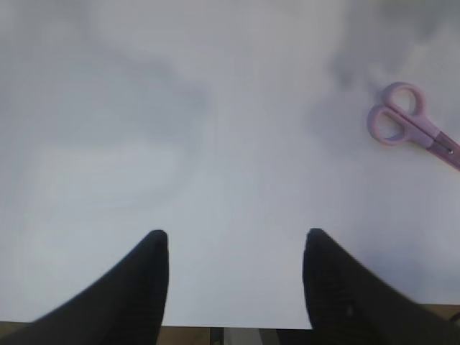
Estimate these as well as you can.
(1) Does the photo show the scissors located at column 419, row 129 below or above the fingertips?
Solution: above
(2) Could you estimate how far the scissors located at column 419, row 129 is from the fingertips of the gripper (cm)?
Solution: about 24.1 cm
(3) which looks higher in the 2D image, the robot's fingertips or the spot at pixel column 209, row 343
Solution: the robot's fingertips
